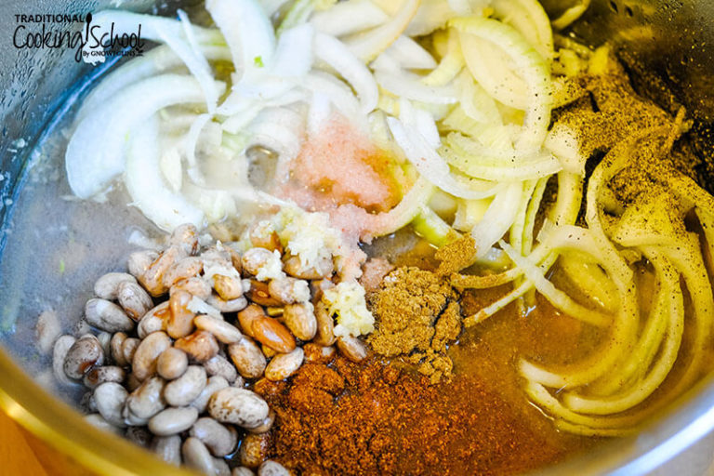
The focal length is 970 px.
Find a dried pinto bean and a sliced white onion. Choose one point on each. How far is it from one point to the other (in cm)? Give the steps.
Dried pinto bean: pixel (238, 407), depth ~ 24.7 cm
Sliced white onion: pixel (115, 126), depth ~ 29.4 cm
Gap in the image plane ~ 8.8 cm
Depth gap = 29.4 - 24.7 = 4.7 cm
Straight-line distance = sqrt(gap in the image plane**2 + depth gap**2) = sqrt(8.8**2 + 4.7**2) = 10.0 cm
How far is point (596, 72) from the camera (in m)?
0.318
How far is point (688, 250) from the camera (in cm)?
28.0
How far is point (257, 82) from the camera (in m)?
0.299
